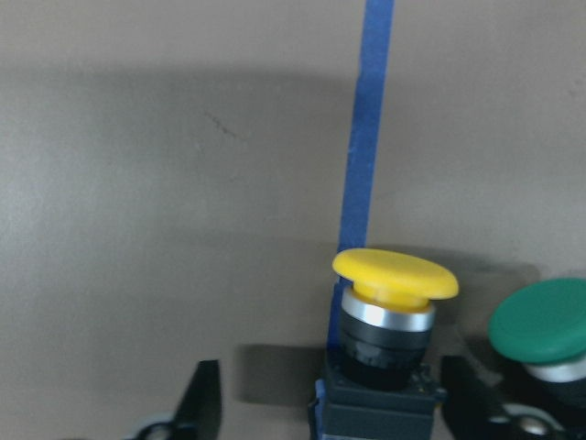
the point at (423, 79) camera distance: 15.4 cm
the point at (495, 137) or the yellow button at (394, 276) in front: the yellow button at (394, 276)
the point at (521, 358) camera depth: 13.5 cm
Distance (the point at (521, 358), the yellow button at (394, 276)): 5.2 cm
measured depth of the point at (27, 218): 15.5 cm
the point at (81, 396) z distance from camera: 15.9 cm
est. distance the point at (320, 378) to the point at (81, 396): 9.0 cm
